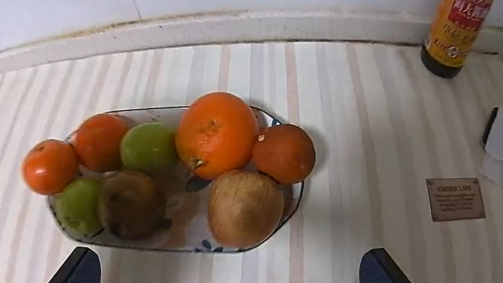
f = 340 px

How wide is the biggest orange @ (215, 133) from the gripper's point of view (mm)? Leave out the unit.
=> 77
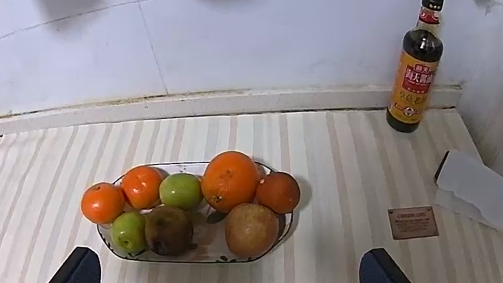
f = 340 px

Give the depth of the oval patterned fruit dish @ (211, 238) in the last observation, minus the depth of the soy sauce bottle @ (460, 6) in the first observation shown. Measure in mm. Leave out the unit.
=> 163
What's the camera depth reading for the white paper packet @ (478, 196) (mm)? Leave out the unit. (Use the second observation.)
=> 405
